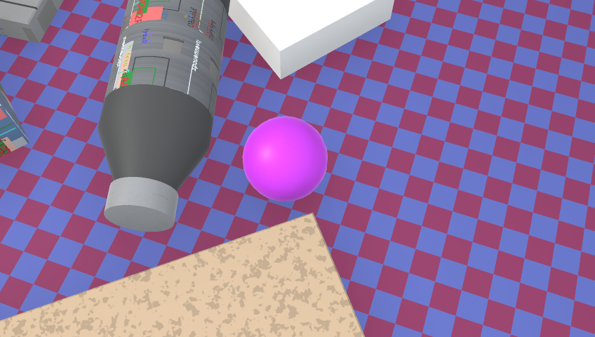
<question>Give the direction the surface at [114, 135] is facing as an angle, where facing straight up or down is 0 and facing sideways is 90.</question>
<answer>44°.</answer>
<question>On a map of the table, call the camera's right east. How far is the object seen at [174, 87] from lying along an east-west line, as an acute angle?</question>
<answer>87°.</answer>
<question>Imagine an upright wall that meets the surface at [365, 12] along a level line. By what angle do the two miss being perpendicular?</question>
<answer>90°.</answer>
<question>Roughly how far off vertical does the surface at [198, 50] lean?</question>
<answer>45°.</answer>
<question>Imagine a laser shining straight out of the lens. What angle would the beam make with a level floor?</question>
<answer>63°.</answer>
